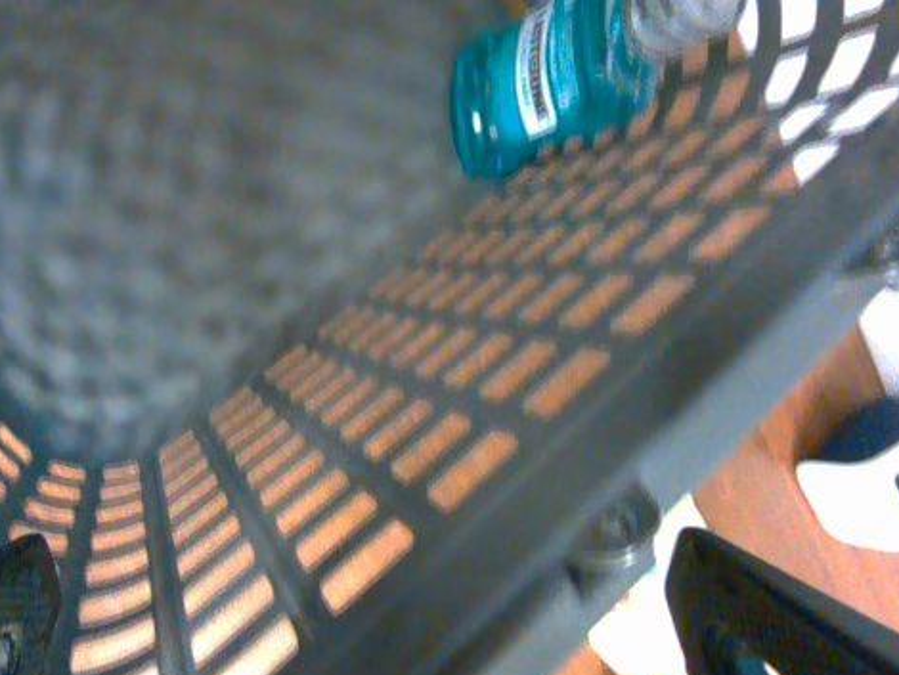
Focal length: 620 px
gripper centering move for the small blue Listerine bottle (mm): right 86 and up 55
remaining fingertip advance to the small blue Listerine bottle (mm): 237
